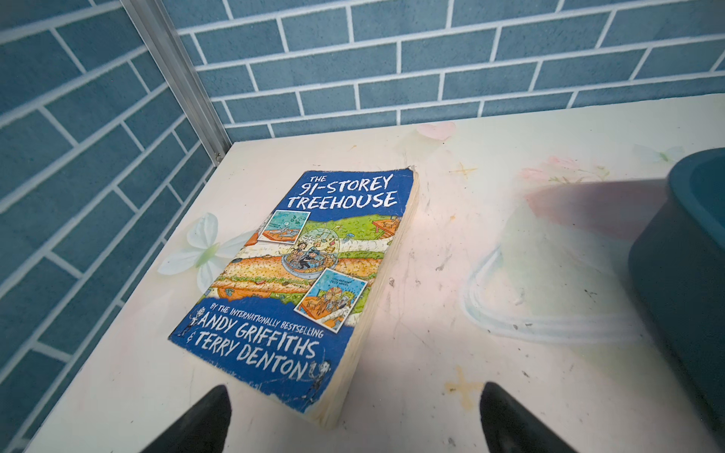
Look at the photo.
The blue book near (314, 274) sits 19 centimeters from the camera.
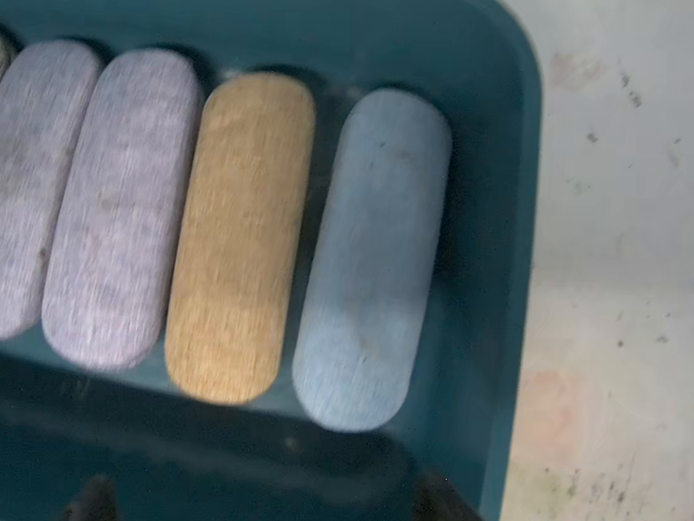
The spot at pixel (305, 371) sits 20 centimeters from the camera.
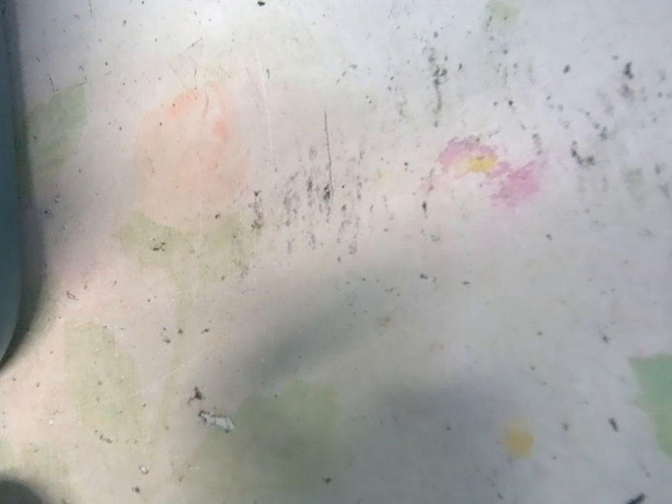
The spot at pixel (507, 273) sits 14 centimeters from the camera.
